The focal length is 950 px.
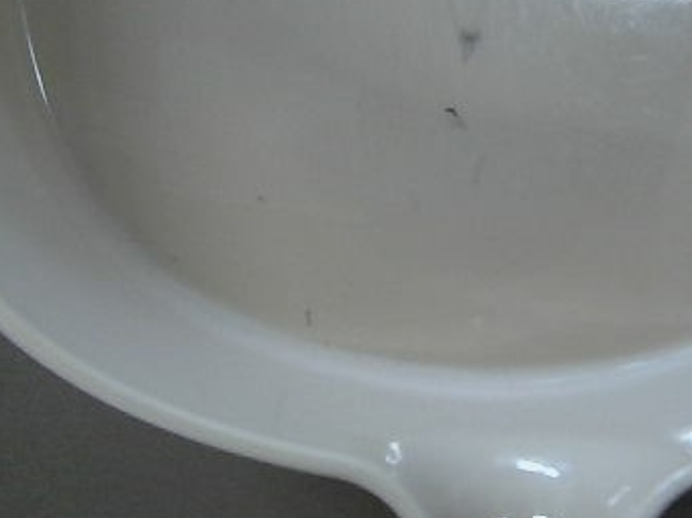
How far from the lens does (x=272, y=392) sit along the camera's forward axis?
0.175 m

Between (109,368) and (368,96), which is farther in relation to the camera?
(368,96)

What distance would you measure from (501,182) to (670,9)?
0.181 feet

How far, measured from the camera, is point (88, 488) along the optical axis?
8.57 inches

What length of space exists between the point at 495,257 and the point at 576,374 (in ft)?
0.100

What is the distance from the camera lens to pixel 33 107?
0.209 meters

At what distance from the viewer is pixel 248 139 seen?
0.687 feet

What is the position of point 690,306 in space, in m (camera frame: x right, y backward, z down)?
(0.074, -0.198, 0.010)

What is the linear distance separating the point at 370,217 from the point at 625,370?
0.207 ft

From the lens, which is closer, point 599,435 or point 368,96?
point 599,435

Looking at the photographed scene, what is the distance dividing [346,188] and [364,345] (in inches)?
1.36

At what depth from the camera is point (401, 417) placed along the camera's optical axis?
0.170 m

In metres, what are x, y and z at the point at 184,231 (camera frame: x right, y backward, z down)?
(-0.034, -0.206, -0.006)

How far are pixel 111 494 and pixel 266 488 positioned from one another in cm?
3.4

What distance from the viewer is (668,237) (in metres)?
0.201

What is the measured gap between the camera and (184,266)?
20.5 cm

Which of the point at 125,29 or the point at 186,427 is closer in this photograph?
the point at 186,427

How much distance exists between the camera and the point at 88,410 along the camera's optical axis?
8.67 inches

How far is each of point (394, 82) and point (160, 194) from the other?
5.6 cm

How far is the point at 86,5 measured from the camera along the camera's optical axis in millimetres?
213

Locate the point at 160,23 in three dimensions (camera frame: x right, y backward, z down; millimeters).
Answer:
(-40, -212, -51)
